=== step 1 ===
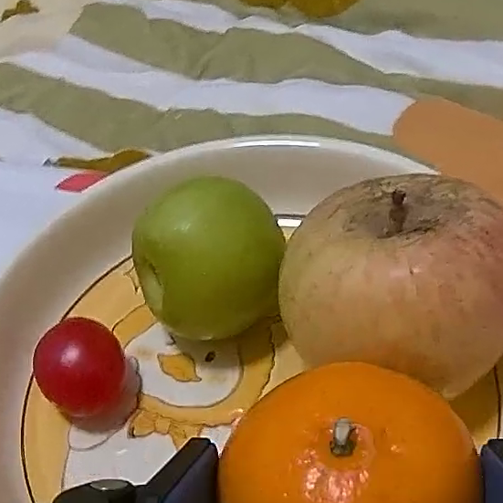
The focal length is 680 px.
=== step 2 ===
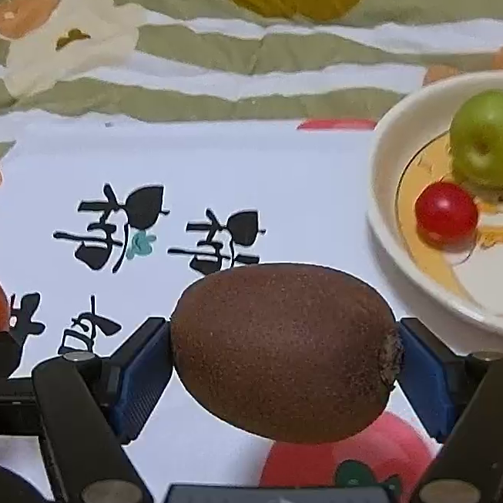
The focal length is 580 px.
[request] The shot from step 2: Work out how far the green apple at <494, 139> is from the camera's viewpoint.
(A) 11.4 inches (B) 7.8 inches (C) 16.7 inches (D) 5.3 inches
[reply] A
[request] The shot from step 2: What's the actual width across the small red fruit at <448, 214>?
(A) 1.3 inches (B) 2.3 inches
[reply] A
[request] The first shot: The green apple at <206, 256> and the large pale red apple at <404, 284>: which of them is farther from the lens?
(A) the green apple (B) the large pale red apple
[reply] A
